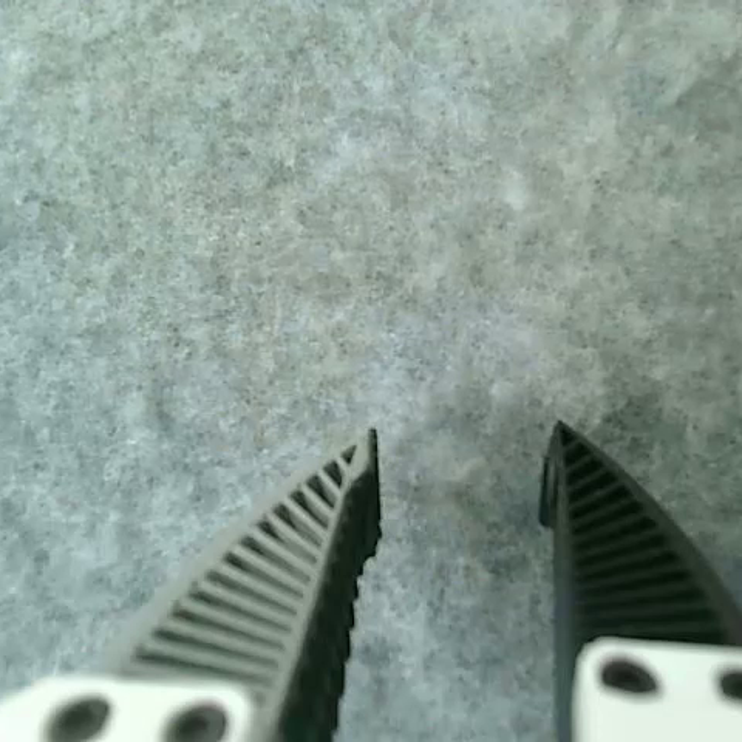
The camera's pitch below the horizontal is 75 degrees.
